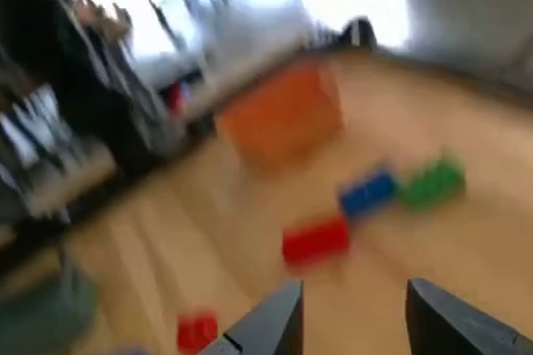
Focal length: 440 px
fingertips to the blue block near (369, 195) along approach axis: 32.4 centimetres
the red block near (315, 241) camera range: 41.9 centimetres
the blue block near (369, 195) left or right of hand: Right
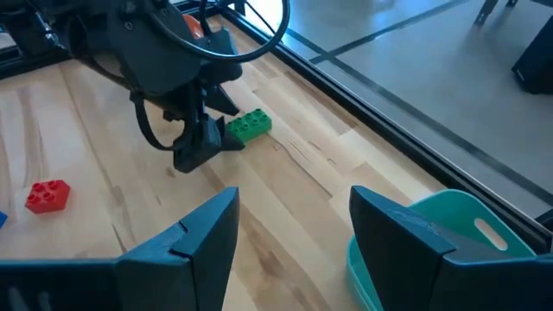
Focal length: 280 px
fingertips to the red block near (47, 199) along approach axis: 18.5 centimetres
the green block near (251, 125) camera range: 40.0 centimetres
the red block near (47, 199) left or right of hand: Left
